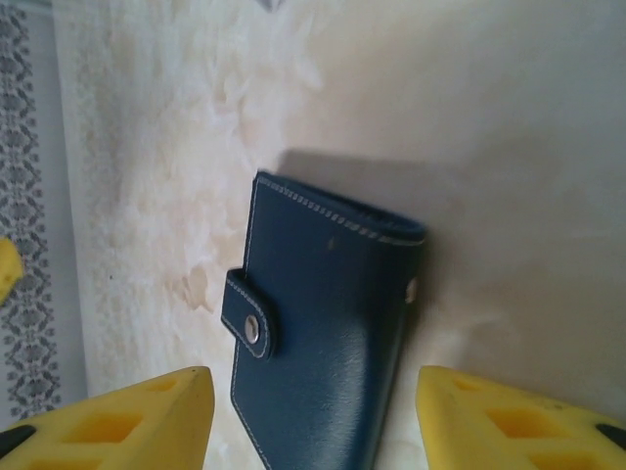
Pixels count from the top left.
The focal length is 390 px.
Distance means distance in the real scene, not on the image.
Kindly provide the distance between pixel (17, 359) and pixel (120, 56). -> About 0.560m.
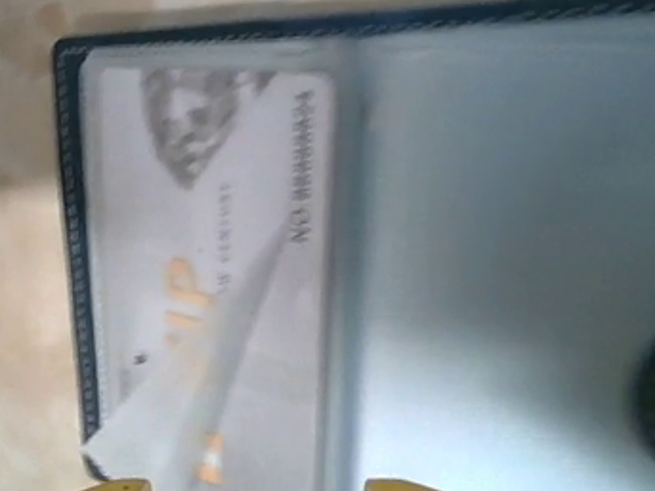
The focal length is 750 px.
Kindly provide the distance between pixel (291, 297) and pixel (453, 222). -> About 0.030m.
